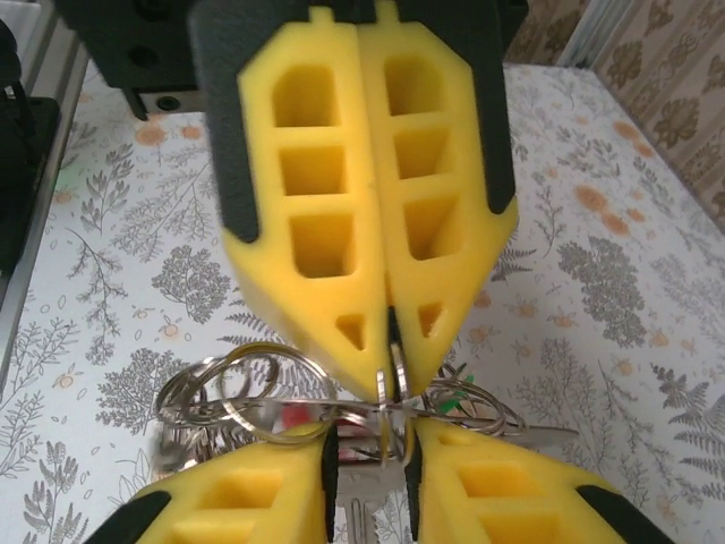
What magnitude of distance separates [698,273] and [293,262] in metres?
0.543

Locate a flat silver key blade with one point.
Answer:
(360, 511)

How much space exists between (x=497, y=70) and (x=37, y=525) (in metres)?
0.323

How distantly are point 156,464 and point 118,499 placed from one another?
0.027 metres

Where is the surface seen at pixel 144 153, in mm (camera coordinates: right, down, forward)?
(-213, -114, 423)

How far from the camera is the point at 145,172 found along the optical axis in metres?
0.409

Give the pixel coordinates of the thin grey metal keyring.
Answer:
(399,381)

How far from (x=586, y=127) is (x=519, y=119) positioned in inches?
3.94

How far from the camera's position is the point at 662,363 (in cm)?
39.2

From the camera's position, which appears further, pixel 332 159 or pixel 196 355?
pixel 196 355

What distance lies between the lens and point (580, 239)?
465 mm

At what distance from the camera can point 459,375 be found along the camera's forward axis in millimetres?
351

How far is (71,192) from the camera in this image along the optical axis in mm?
381

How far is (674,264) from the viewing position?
0.471 metres

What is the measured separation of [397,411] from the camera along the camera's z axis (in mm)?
76

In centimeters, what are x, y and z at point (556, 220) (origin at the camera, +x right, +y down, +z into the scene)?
(20.6, -5.5, 47.5)

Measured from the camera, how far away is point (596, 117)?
61.6 centimetres

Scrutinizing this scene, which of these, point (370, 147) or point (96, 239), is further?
point (96, 239)

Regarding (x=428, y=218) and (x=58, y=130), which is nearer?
(x=428, y=218)
